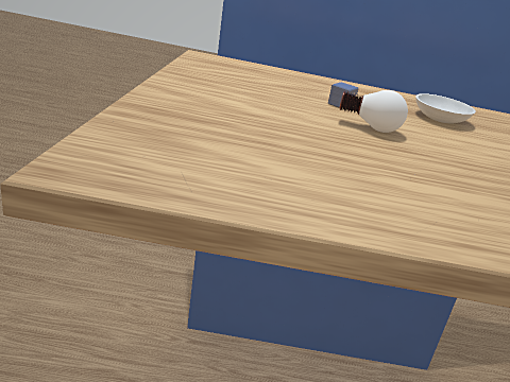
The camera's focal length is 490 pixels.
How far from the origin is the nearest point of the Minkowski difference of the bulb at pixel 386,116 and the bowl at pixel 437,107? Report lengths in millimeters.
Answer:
87
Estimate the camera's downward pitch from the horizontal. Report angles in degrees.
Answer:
27
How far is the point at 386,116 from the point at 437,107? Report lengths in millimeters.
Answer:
206
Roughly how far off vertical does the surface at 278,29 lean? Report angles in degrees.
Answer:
0
